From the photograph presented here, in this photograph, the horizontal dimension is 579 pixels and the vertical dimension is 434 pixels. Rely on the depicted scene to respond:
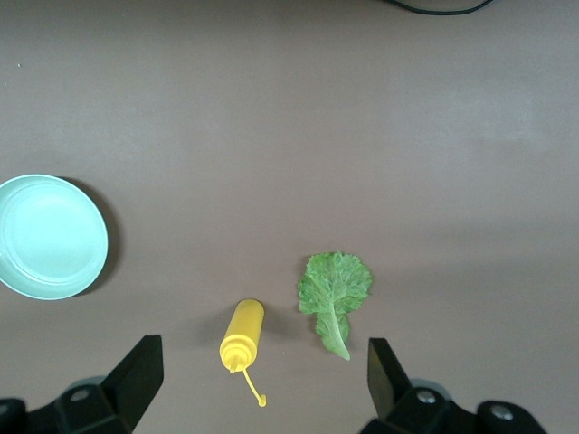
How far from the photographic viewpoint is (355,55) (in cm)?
52.3

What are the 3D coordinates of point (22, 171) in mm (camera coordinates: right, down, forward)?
(-427, -75, 549)

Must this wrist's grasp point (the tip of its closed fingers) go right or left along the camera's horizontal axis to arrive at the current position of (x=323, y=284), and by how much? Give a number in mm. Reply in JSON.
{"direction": "right", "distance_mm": 61}

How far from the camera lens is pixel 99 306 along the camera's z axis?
0.579m

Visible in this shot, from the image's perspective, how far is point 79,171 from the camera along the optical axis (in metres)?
0.548

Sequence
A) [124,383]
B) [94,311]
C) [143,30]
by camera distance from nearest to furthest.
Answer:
[124,383] → [143,30] → [94,311]

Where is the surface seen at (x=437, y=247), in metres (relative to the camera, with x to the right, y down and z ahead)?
(0.235, 0.046, 0.563)

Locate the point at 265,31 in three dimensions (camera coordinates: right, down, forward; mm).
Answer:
(-39, -279, 518)

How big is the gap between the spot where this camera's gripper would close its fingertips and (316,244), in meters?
0.402

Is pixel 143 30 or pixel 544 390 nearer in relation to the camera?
pixel 143 30

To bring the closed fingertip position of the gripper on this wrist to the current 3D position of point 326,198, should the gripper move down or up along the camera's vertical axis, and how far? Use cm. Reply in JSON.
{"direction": "up", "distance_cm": 9.1}

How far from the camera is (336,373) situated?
595mm

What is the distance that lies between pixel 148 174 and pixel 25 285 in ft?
0.882

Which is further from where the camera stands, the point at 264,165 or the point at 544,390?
the point at 544,390

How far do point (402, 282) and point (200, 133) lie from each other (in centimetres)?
40.0

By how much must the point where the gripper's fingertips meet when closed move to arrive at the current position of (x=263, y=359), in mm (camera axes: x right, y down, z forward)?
(-37, 179, 427)

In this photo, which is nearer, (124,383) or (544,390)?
(124,383)

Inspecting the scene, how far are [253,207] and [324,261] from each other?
14.1 cm

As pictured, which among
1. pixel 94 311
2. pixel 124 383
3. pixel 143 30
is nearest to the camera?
pixel 124 383

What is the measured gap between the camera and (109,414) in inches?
3.89

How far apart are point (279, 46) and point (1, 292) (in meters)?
0.602

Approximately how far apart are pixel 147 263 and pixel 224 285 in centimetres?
13.0

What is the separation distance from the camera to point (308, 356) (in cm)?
59.0

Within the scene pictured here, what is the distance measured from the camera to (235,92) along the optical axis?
1.739 feet

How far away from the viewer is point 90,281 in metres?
0.548

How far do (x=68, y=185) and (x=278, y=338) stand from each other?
0.409m

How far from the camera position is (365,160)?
0.544 meters
